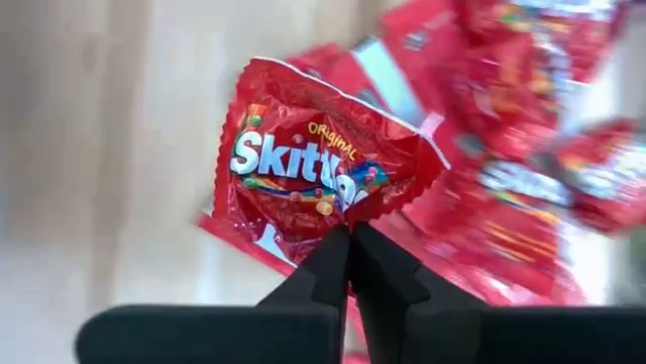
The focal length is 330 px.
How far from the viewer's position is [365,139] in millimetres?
108

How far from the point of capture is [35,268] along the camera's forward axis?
133 mm

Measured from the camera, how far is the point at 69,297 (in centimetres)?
13.6

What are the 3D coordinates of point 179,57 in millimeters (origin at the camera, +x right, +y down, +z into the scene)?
(-64, -56, 146)

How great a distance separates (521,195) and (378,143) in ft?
0.27

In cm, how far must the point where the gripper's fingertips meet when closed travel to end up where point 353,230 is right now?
1.4

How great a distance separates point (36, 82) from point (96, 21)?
35 millimetres

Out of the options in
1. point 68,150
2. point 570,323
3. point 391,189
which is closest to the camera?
point 570,323

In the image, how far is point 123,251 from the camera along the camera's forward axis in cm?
14.0

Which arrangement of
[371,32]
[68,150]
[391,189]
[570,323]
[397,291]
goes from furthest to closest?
[371,32] → [68,150] → [391,189] → [397,291] → [570,323]

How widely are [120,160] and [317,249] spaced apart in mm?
108

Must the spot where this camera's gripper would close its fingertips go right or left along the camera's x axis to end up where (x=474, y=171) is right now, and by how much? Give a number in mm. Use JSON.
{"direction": "right", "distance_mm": 61}

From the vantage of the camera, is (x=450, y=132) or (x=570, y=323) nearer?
(x=570, y=323)

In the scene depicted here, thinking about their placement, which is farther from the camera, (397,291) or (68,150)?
(68,150)

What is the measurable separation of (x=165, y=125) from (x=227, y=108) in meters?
0.03

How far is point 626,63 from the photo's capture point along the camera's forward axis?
20.1 cm

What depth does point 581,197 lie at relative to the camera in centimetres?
17.6

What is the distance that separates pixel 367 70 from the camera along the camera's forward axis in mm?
158

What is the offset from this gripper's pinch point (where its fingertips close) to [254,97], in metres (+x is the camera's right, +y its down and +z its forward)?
(-0.034, -0.048, 0.006)

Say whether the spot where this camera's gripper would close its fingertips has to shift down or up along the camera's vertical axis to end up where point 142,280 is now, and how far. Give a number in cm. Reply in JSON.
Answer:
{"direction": "down", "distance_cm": 2.4}

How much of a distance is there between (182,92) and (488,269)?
0.17 metres

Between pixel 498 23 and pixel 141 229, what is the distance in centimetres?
19.9

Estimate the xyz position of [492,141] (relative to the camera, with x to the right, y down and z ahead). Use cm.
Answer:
(8.0, -1.9, 15.4)

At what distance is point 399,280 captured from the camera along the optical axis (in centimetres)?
6.6

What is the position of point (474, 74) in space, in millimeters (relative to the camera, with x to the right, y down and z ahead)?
(73, -51, 154)

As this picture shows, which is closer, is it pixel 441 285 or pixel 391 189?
pixel 441 285

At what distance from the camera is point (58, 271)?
5.31 inches
